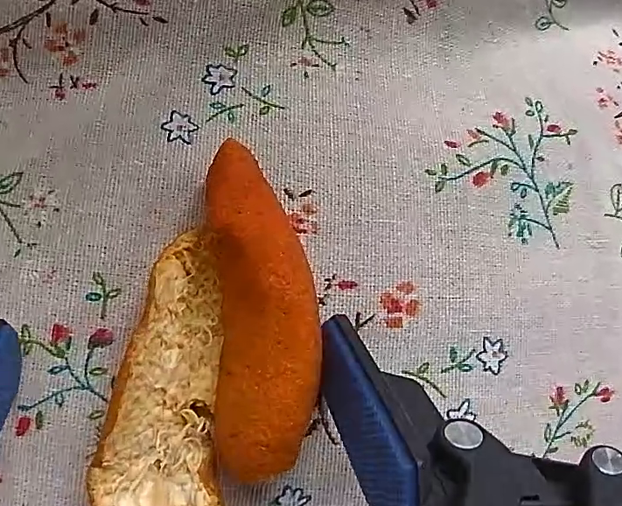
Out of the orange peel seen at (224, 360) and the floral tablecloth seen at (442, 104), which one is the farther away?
the floral tablecloth

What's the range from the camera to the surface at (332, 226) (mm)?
~131 millimetres

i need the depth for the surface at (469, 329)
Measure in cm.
~13.2 centimetres

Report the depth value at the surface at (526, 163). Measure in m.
~0.147 metres

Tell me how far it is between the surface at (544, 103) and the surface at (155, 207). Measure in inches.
~4.8 inches

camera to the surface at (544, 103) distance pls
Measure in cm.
~15.5 centimetres

